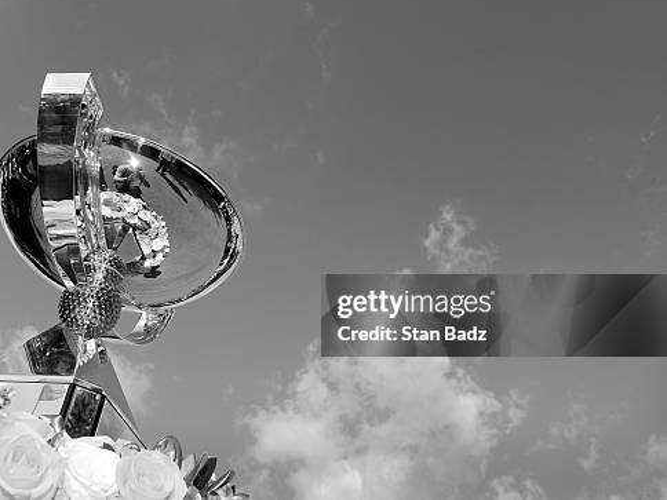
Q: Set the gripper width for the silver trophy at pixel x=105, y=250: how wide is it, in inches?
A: about 10.2 inches
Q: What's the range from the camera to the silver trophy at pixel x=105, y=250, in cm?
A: about 157.1 centimetres
